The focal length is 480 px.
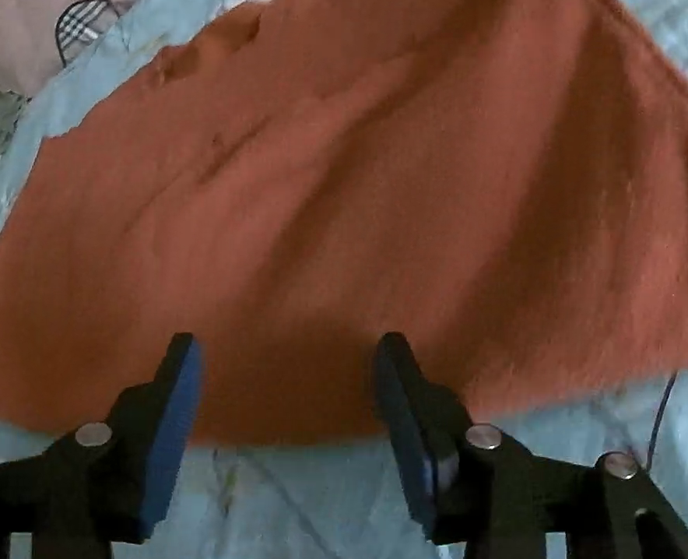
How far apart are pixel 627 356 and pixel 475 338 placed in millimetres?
42

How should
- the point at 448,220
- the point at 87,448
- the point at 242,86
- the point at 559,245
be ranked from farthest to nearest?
1. the point at 242,86
2. the point at 448,220
3. the point at 559,245
4. the point at 87,448

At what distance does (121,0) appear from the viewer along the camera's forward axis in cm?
45.8

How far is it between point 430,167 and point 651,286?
0.082 meters

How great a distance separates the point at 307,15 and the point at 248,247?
0.559 feet

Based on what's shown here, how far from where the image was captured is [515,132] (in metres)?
0.143

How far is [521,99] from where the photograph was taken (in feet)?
0.477

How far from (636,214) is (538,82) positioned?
62 millimetres

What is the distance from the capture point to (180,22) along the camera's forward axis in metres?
0.397

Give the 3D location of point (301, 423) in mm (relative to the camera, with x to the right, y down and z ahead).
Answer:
(-13, 47, 152)

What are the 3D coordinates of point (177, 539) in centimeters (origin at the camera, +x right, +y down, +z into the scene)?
(-6.2, 10.6, 16.3)

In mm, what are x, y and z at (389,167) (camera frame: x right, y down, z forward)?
(16, -39, 164)

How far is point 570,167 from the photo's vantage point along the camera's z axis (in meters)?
0.128

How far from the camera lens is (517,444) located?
81mm

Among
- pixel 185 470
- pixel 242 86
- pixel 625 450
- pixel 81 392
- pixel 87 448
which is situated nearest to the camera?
pixel 87 448

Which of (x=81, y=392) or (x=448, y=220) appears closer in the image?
(x=448, y=220)

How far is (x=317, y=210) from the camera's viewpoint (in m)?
0.179

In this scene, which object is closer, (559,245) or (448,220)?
(559,245)

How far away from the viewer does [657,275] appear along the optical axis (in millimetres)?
102

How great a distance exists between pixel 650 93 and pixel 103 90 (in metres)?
0.482

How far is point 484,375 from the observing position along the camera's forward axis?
11.9 centimetres

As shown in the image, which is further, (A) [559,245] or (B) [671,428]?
(A) [559,245]

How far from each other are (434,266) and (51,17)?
0.620m
